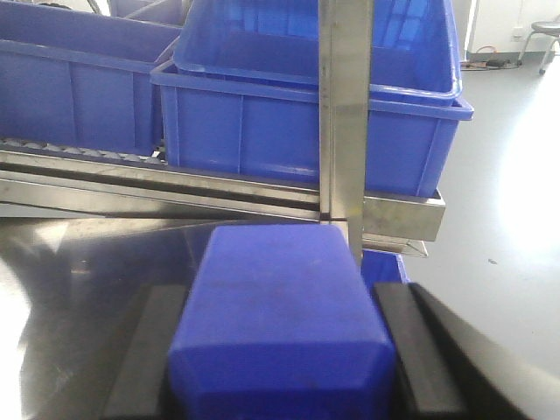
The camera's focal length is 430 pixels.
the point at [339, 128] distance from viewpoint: 0.58 metres
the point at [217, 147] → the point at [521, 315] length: 1.27 metres
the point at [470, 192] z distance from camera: 2.20 metres
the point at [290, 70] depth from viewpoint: 0.83 metres
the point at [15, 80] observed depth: 0.70 metres
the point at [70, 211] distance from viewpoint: 0.68 metres
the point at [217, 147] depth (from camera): 0.69 metres
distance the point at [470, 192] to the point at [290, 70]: 1.68 metres
